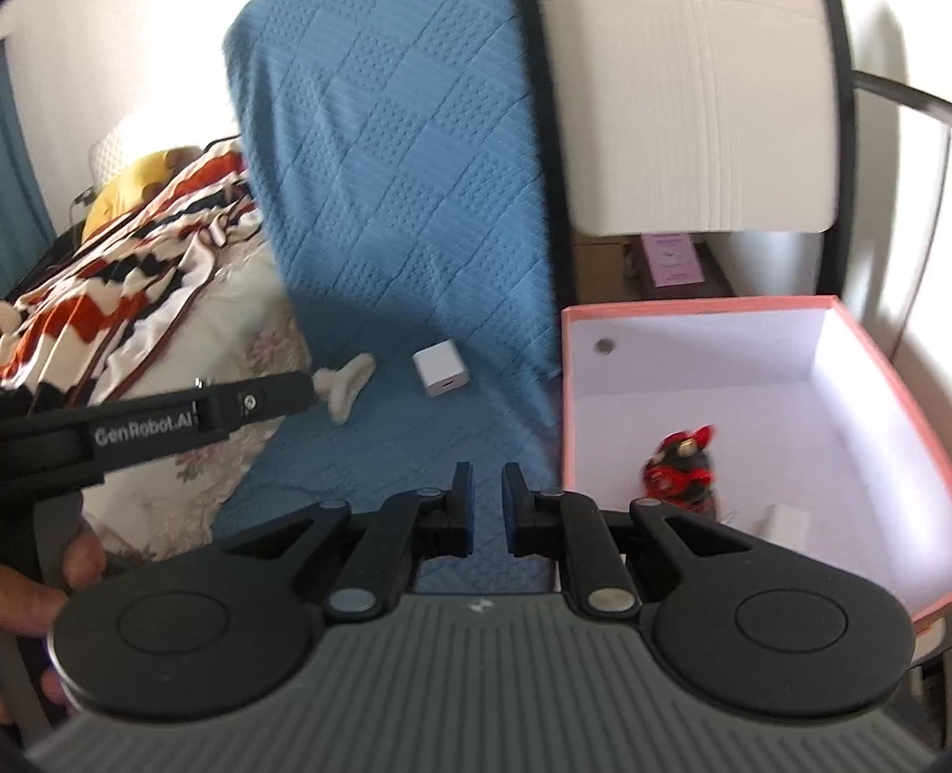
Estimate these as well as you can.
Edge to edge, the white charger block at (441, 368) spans 5.3 cm.
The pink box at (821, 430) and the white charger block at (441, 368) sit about 44.9 cm from each other.
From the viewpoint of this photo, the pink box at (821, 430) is 36.6 cm away.
